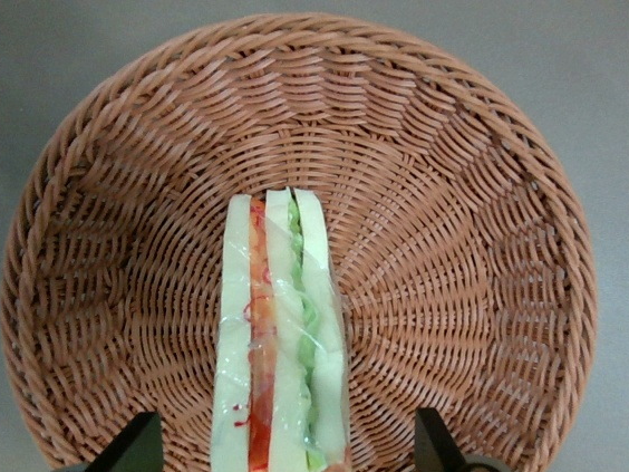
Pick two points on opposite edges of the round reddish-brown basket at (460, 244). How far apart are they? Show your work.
Actual span ~ 28.2 cm
Edge pixels: (3, 273), (593, 273)
Apparent span = 593 - 3 = 590 px
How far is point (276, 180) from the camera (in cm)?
24.0
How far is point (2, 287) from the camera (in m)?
0.204
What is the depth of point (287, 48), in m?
0.196
